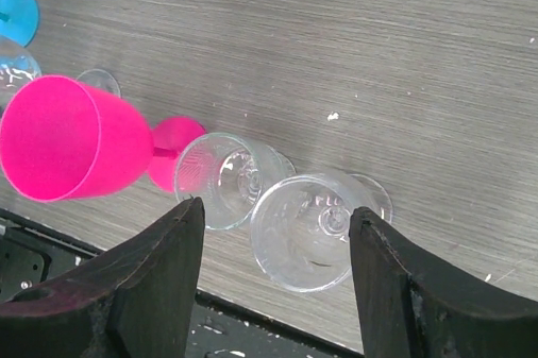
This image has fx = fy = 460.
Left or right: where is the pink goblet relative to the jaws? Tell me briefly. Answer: That's left.
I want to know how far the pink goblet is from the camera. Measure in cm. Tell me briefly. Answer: 35.2 cm from the camera.
